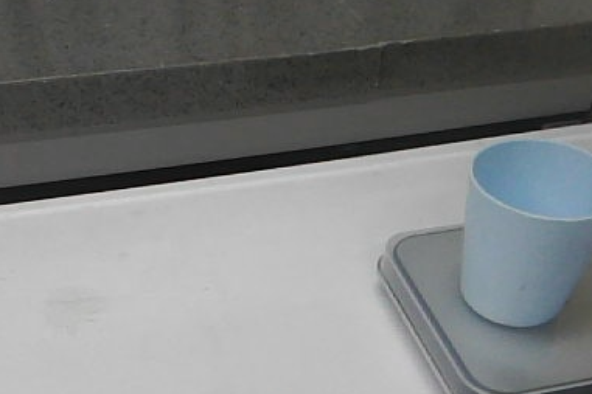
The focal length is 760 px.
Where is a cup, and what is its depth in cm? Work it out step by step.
Position in the image: (544, 197)
Opposite edges: (526, 327), (551, 142)
Span in pixels = √((551 − 526)² + (327 − 142)²) = 187 px
Physical span ≈ 10.1 cm
Distance from the camera = focal length × physical span / span in pixels = 760 × 10.1 / 187 = 41.0 cm
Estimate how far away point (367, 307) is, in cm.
49.3
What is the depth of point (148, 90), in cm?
54.3
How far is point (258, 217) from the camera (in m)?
0.568
